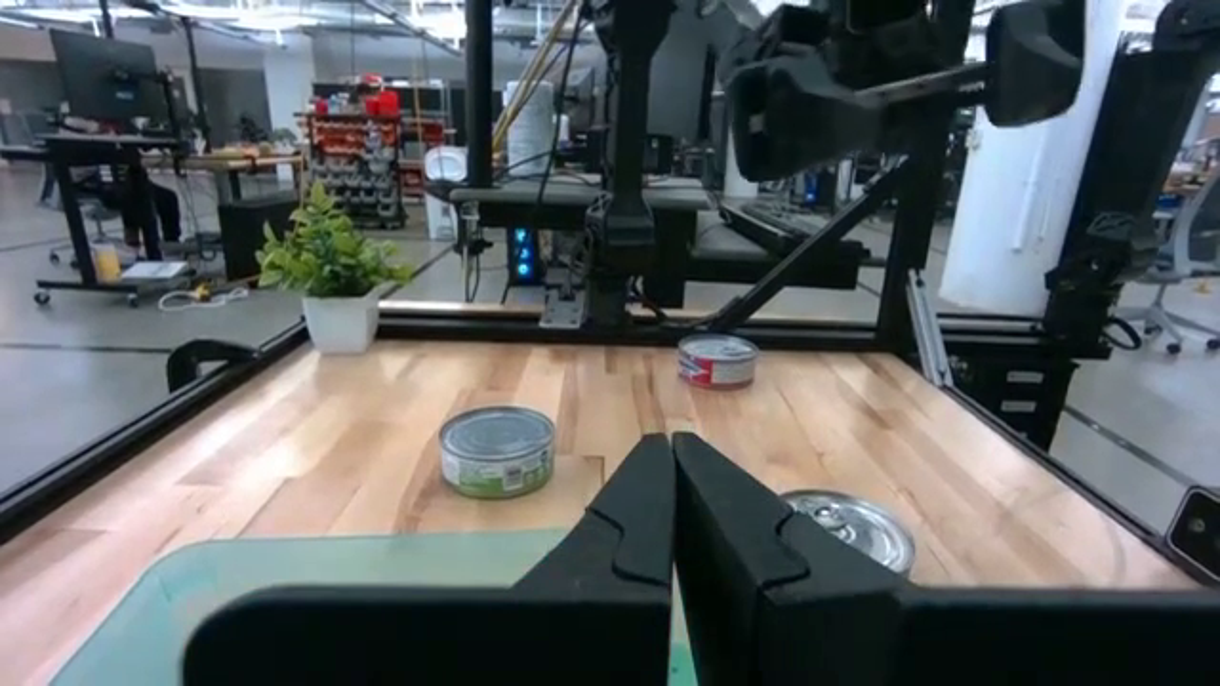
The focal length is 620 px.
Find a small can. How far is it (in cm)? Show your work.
Location: (717, 359)
Edge pixels: (679, 361), (755, 361)
Size in the image = 755 - 679 = 76 px
True size ≈ 7.9 cm
Depth = focal length × true size / size in the image = 620 × 7.9 / 76 = 64.4 cm
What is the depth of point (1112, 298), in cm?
75.1
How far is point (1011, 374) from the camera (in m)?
0.78
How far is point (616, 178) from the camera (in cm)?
69.5
